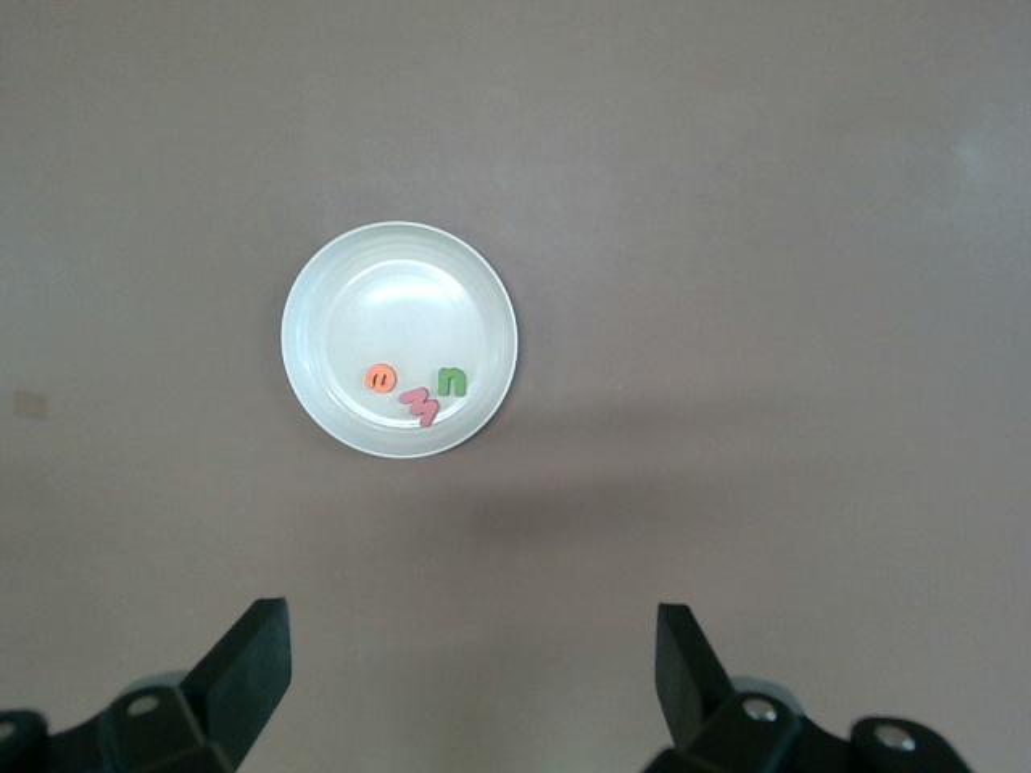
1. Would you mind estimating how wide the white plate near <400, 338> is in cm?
19.6 cm.
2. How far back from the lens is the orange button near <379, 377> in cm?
54.0 cm.
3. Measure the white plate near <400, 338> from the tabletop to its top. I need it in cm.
1.8 cm.
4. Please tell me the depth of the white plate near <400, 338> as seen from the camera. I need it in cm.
54.0 cm.
